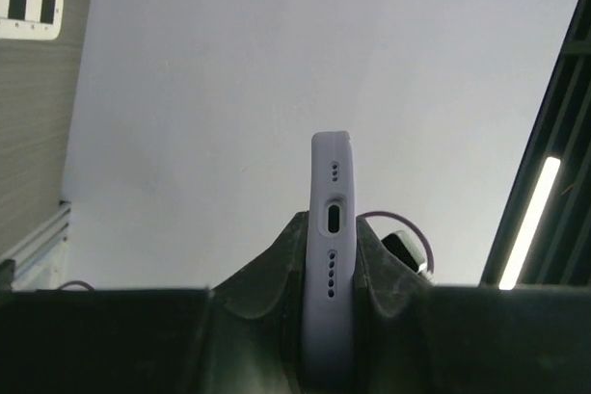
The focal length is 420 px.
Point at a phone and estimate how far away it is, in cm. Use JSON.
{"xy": [327, 324], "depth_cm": 8.6}
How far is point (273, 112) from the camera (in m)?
0.819
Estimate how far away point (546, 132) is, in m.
2.495
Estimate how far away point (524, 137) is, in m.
0.942
